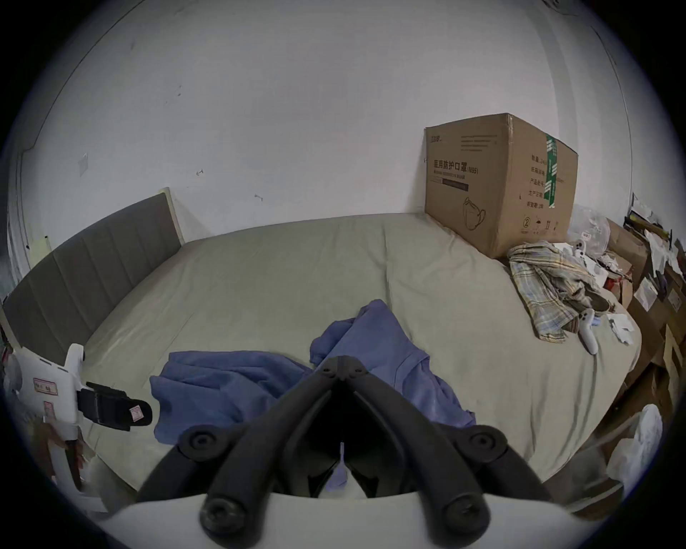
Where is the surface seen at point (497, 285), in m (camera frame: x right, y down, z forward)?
(0.420, 0.028, 0.447)

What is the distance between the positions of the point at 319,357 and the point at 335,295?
180 millimetres

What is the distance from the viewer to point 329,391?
0.257ft

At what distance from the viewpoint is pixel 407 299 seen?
1.430ft

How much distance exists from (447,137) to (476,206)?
1.208 ft

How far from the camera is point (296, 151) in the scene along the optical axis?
2.894ft

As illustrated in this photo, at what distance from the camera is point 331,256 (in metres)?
0.645

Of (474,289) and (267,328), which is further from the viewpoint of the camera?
(474,289)

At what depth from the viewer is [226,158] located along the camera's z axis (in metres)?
0.845

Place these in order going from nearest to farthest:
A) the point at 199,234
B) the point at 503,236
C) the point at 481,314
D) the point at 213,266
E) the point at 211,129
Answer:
the point at 481,314
the point at 503,236
the point at 213,266
the point at 211,129
the point at 199,234

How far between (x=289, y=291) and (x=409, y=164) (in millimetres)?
936

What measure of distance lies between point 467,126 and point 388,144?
443 mm

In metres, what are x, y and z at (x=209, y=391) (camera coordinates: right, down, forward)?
(-0.199, 0.175, 0.227)

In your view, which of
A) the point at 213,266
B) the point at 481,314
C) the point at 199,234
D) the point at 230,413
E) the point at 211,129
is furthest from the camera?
the point at 199,234

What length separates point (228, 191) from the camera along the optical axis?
37.03 inches

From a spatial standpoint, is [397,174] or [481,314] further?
[397,174]

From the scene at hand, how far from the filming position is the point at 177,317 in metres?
0.418

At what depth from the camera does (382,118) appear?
823 mm

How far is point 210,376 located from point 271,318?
180mm

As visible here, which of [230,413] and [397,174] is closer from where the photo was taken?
[230,413]

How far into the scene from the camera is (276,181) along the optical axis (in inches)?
37.50

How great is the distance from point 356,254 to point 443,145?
692 mm

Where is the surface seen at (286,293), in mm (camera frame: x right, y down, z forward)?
(-140, 45, 488)
